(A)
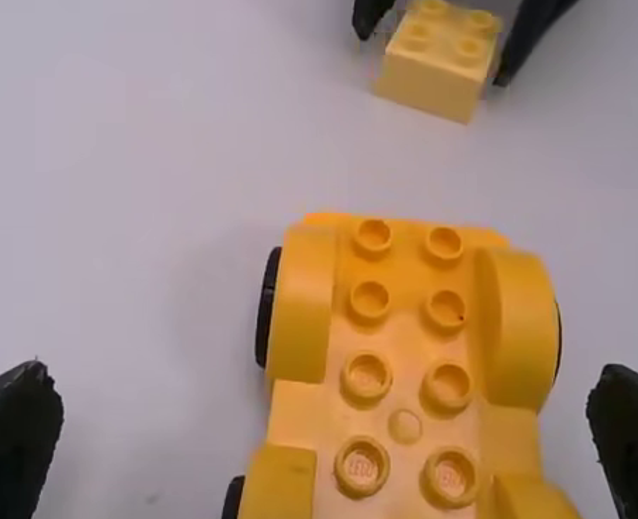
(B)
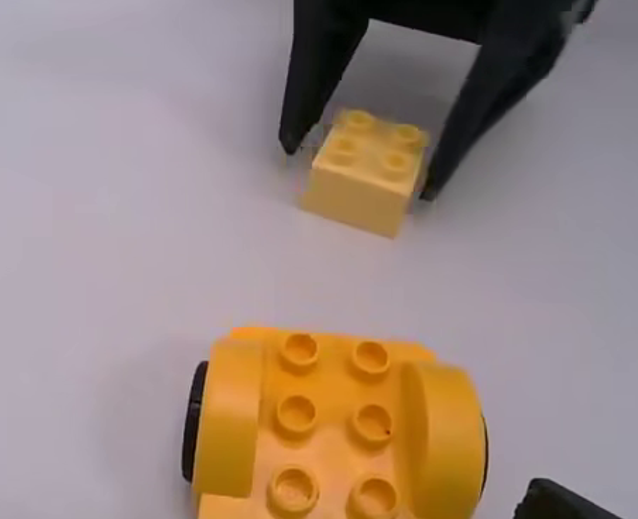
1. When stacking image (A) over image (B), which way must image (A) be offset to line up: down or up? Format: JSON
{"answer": "down"}
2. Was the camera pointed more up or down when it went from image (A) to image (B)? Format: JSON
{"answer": "up"}
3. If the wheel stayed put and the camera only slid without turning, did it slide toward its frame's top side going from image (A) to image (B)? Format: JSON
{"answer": "yes"}
